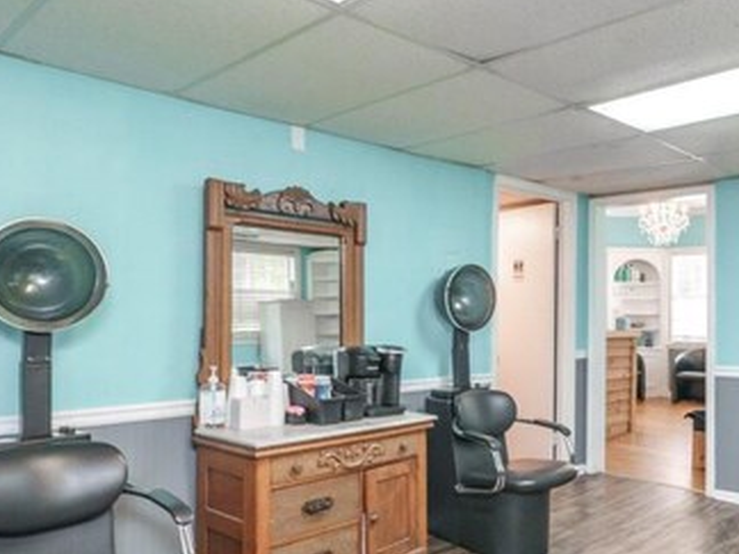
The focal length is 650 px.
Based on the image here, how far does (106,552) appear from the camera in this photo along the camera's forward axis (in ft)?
8.23

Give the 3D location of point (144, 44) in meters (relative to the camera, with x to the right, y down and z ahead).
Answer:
(-0.78, -0.84, 2.60)

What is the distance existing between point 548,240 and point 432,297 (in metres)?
1.45

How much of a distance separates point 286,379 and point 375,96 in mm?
1396

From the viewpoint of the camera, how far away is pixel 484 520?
11.3ft

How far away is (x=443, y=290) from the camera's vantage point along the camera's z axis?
157 inches

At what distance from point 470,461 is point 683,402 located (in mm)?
6635

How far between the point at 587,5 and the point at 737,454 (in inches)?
143

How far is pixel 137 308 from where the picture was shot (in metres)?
3.07

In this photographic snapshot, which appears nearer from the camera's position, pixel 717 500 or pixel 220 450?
pixel 220 450

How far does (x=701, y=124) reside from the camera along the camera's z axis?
3137mm

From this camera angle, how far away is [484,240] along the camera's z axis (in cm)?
441

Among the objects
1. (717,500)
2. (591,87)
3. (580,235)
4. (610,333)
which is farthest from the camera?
(610,333)

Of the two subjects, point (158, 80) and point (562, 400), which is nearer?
point (158, 80)

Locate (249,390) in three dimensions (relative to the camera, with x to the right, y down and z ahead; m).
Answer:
(-0.51, 0.52, 3.04)

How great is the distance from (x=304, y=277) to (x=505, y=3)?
185cm

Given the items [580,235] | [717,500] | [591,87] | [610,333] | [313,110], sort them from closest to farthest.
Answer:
[591,87] → [313,110] → [717,500] → [580,235] → [610,333]

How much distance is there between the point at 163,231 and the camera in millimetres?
3144

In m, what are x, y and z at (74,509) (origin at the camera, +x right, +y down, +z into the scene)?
(-0.97, 0.80, 2.36)

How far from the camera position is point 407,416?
3302 millimetres

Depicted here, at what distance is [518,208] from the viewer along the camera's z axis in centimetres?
528

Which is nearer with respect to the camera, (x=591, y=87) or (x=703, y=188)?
(x=591, y=87)

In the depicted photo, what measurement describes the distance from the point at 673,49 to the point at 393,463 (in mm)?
2166
